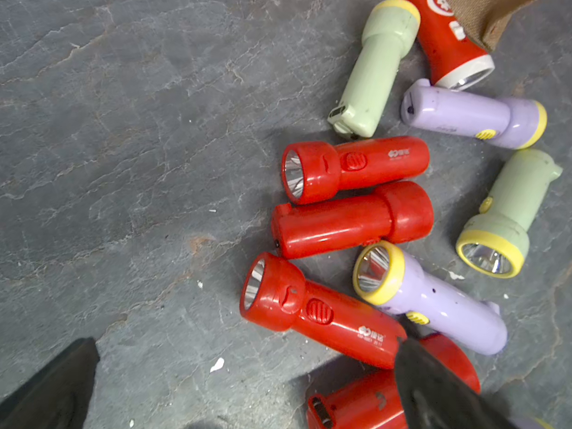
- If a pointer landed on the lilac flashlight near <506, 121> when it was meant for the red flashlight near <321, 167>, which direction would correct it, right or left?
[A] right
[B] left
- B
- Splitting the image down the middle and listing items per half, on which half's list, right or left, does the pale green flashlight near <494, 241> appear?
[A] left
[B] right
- B
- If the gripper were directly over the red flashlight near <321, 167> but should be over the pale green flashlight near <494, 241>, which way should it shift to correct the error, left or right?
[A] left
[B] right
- B
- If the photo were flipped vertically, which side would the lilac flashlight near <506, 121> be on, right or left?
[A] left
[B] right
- B
